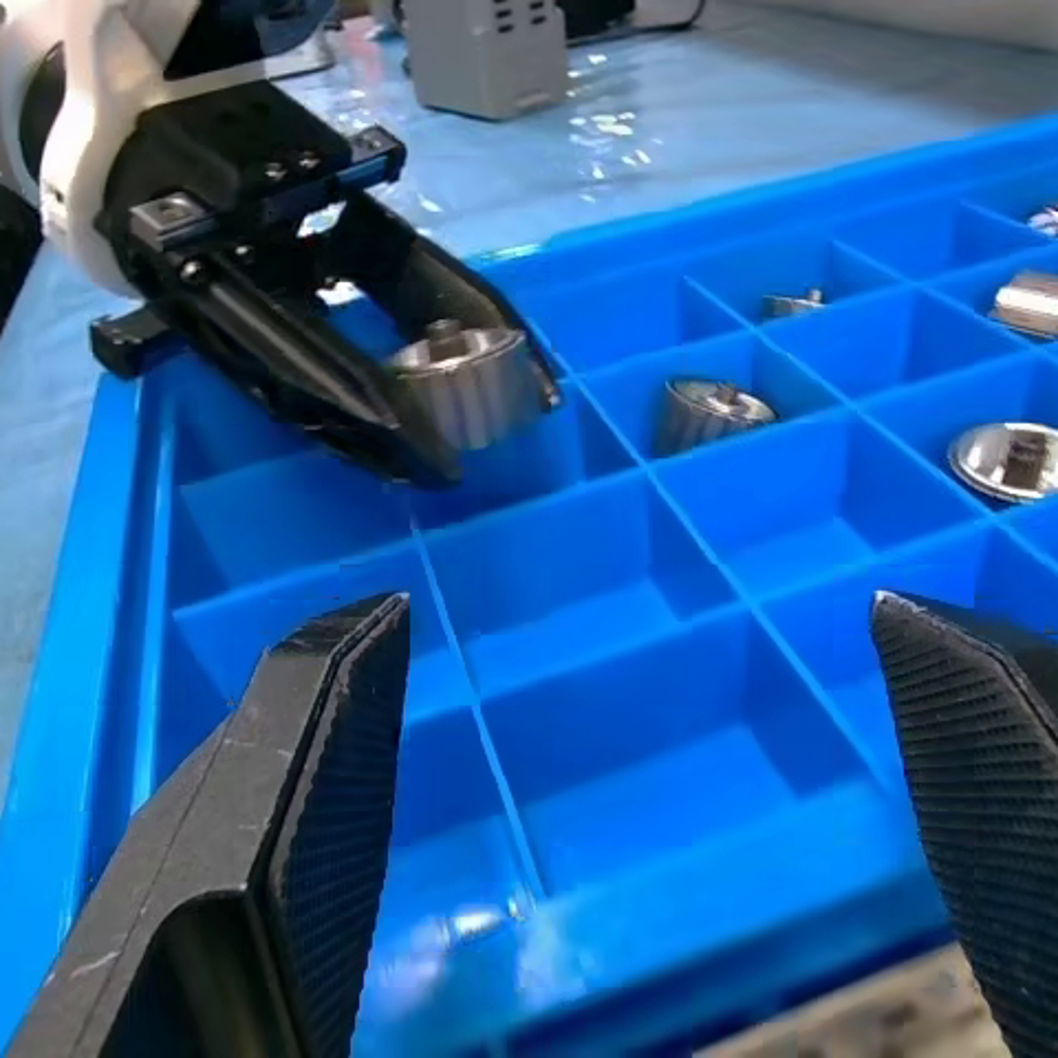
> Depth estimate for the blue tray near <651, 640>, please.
The blue tray near <651, 640> appears at a camera distance of 164 mm.
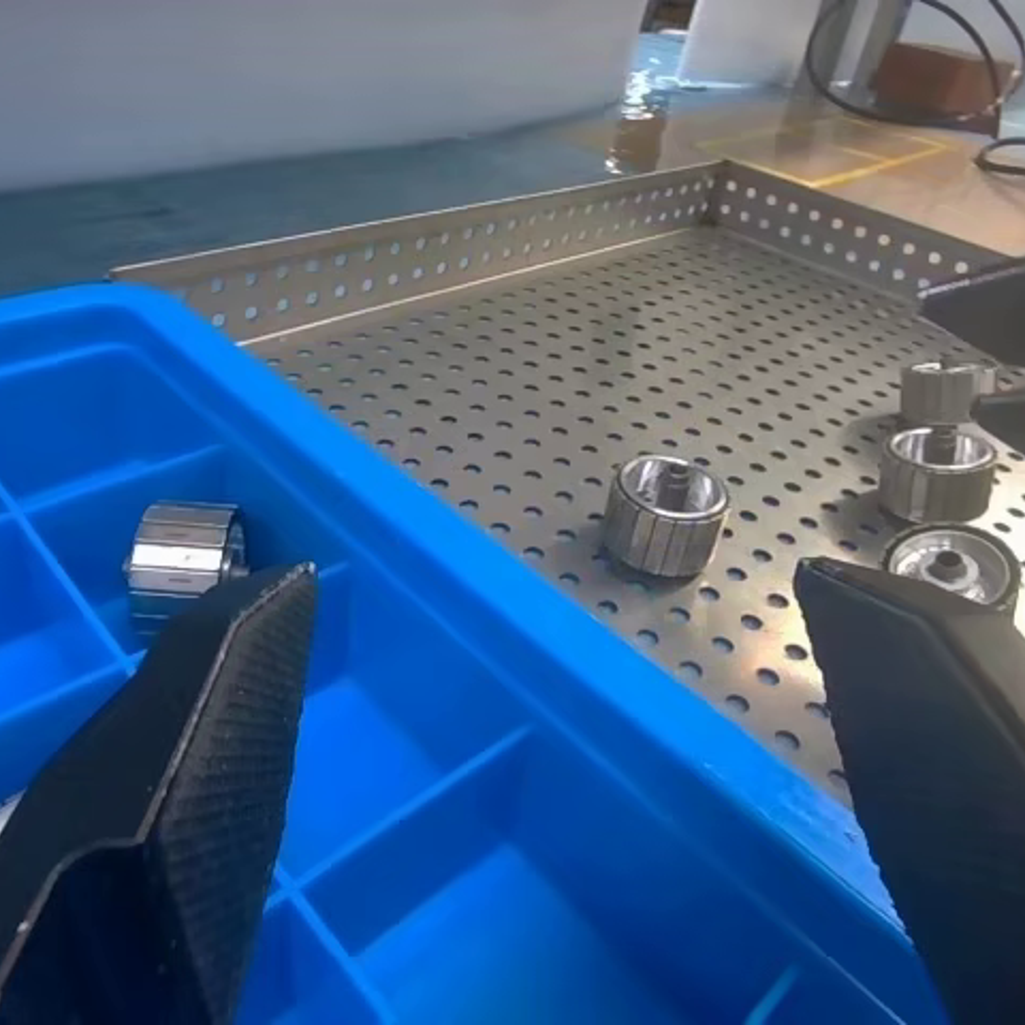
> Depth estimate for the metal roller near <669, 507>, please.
The metal roller near <669, 507> appears at a camera distance of 271 mm.
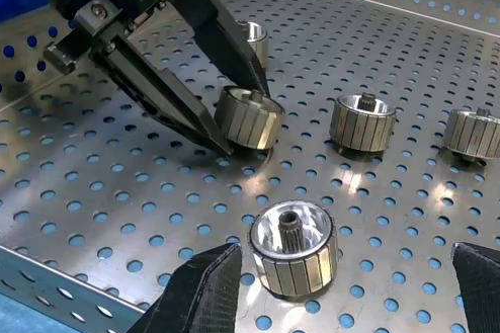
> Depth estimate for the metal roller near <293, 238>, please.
The metal roller near <293, 238> appears at a camera distance of 159 mm.
